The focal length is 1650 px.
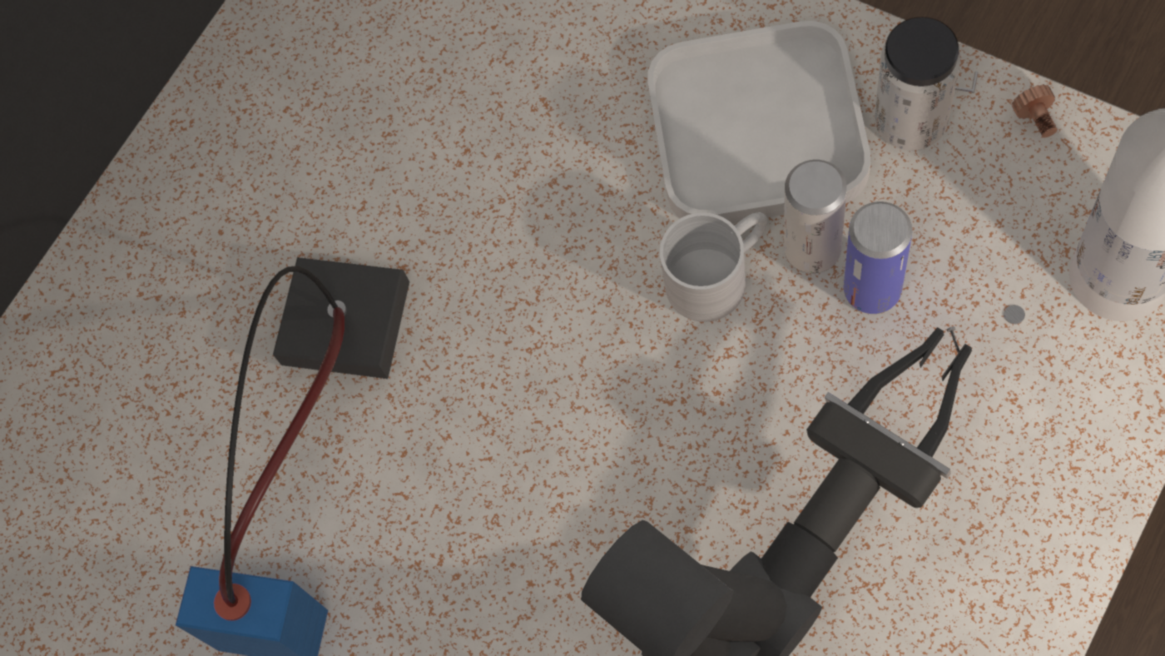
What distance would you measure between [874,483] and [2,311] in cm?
85.6

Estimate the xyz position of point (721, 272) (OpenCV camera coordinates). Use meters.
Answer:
(0.130, -0.051, 1.538)

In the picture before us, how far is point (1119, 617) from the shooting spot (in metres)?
2.043

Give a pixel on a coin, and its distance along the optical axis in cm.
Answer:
[1014,314], 149.4 cm

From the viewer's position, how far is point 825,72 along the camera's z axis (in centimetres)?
160.4

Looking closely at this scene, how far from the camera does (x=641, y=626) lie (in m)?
1.013

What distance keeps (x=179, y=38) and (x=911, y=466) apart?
85.6cm

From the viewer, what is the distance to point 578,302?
154.7 centimetres

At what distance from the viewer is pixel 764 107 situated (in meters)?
1.597

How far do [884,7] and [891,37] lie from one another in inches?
38.17

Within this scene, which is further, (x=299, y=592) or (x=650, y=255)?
(x=650, y=255)

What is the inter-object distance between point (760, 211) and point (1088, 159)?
12.19 inches

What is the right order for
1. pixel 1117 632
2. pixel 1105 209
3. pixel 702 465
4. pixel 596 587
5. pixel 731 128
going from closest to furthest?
pixel 596 587 → pixel 1105 209 → pixel 702 465 → pixel 731 128 → pixel 1117 632

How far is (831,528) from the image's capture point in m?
1.324

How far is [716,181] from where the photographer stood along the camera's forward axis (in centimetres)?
157.4

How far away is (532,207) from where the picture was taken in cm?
158.9

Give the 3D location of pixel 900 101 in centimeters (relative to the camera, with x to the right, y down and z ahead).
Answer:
(28.5, -20.3, 148.4)

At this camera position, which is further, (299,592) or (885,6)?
(885,6)
